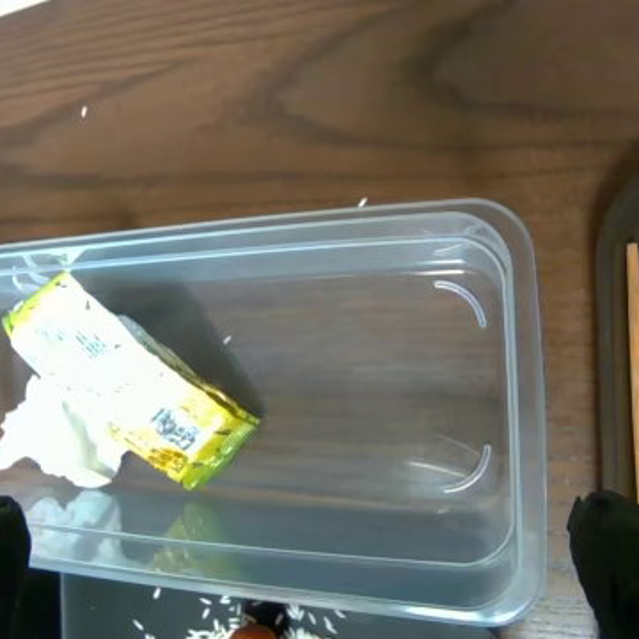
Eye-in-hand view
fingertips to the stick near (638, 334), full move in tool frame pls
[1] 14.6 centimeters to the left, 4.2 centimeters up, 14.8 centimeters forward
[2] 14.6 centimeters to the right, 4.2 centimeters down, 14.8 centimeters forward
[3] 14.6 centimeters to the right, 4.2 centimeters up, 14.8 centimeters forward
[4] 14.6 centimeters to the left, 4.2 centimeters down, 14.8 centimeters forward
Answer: [2]
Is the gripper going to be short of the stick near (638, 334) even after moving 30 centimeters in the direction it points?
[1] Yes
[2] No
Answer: [2]
